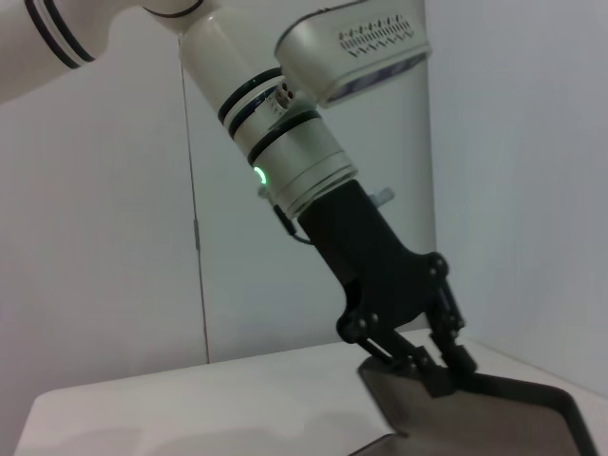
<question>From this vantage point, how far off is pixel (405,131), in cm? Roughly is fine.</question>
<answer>It's about 86 cm away.</answer>
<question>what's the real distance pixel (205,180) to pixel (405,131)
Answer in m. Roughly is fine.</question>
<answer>0.31 m</answer>
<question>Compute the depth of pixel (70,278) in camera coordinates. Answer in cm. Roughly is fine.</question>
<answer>Estimated at 76 cm.</answer>
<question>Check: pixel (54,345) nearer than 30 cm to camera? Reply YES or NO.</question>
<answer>NO</answer>
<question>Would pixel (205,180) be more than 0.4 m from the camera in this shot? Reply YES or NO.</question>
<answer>YES</answer>
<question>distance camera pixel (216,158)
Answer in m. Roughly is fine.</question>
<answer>Somewhere near 0.78 m.</answer>
